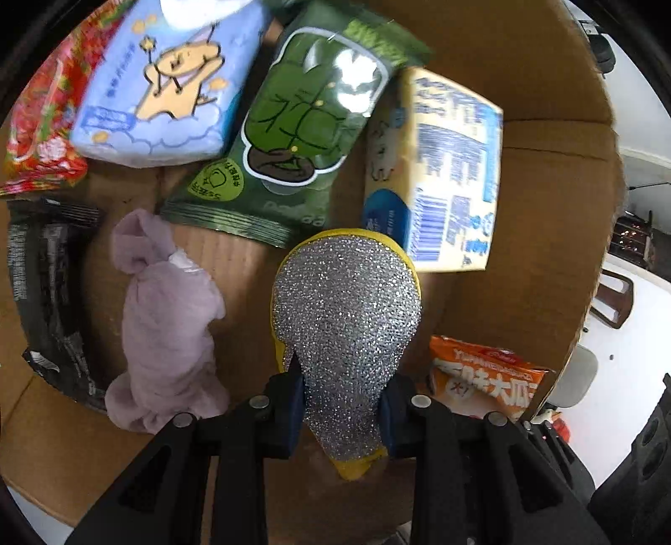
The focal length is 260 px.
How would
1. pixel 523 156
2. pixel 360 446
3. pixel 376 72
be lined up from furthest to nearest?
1. pixel 523 156
2. pixel 360 446
3. pixel 376 72

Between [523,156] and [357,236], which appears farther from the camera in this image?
[523,156]

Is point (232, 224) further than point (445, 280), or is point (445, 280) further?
point (445, 280)

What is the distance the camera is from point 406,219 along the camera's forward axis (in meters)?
0.104

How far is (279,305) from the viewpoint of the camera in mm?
101

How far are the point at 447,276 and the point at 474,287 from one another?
0.024 meters

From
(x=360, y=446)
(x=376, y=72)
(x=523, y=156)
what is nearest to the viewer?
(x=376, y=72)

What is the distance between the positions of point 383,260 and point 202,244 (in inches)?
3.39

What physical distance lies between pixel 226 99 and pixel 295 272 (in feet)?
0.248

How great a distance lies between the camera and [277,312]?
0.334 ft

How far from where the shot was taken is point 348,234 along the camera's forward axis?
9.5 centimetres

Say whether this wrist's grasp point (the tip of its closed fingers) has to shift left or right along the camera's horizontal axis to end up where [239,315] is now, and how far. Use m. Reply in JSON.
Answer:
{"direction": "left", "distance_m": 0.053}

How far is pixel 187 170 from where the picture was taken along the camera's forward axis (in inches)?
3.80

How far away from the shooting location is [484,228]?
114 millimetres

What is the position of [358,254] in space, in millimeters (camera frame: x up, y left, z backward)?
(11, -8, -94)

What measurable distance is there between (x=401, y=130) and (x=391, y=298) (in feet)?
0.237

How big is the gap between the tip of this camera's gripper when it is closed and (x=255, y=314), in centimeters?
4.9

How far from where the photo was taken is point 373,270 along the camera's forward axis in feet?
0.306

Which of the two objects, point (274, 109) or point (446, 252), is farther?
point (446, 252)

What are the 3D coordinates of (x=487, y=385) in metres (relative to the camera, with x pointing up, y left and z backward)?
(-0.054, -0.080, -0.112)

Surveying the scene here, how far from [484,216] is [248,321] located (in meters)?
0.138

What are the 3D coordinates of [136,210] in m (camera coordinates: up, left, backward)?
(0.035, 0.095, -0.089)

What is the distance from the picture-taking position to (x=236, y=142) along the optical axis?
0.271 ft

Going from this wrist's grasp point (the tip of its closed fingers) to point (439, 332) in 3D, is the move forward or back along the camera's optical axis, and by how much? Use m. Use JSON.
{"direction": "forward", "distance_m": 0.064}

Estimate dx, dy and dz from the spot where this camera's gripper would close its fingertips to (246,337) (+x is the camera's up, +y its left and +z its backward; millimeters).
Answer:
(4, 52, -8)

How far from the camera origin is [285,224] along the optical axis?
0.367 feet

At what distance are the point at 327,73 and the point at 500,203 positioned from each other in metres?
0.151
